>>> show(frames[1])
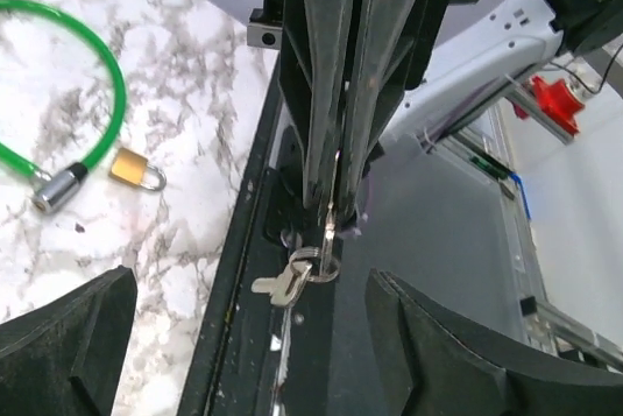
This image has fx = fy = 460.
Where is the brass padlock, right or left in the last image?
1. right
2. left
2.
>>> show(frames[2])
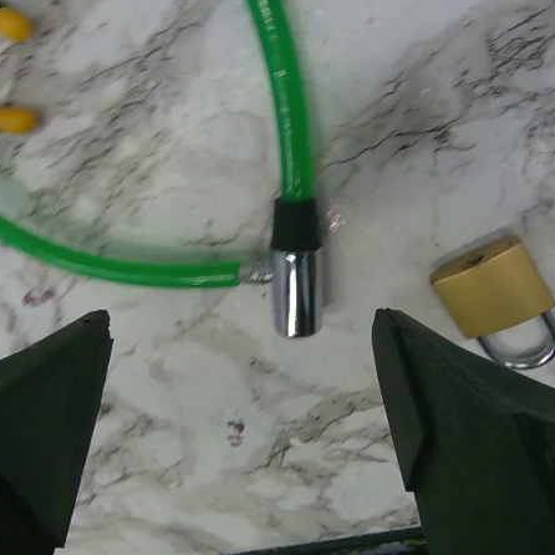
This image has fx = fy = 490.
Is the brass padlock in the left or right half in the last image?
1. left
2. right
2.
